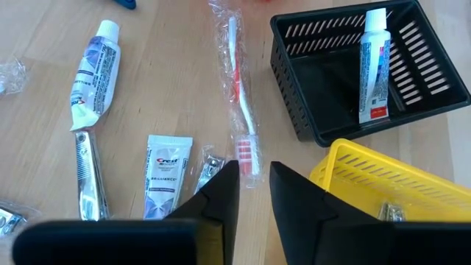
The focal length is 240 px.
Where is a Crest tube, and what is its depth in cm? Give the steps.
Position in the image: (167, 173)
Edges: (145, 176), (183, 179)
Apparent size = sqrt((183 - 145)^2 + (179 - 176)^2) = 38 px
True size: about 3.0 cm
Depth = focal length * true size / apparent size = 240 * 3.0 / 38 = 18.9 cm
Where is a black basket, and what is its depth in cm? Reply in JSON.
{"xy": [316, 82], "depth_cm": 24.4}
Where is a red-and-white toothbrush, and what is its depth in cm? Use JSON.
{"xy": [241, 99], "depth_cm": 22.3}
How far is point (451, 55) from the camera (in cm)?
28.9
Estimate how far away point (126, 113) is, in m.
0.20
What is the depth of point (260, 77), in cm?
23.6
